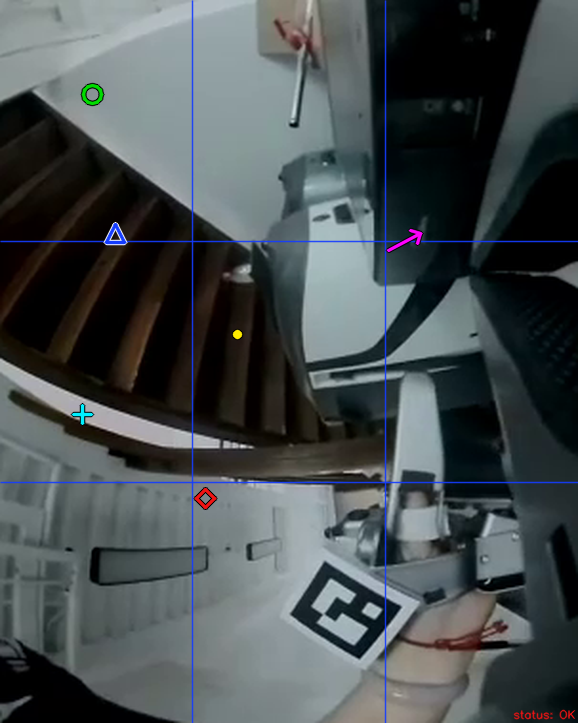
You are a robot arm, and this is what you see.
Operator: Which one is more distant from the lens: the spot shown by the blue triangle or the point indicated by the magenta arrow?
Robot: The spot shown by the blue triangle
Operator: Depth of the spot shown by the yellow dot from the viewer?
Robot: 1.77 m
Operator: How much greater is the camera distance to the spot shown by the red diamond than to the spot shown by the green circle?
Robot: 2.17 m
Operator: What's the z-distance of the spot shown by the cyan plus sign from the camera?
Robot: 1.36 m
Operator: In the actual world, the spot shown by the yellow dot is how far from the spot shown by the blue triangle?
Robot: 0.91 m
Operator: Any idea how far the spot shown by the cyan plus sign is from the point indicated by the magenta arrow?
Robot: 1.65 m
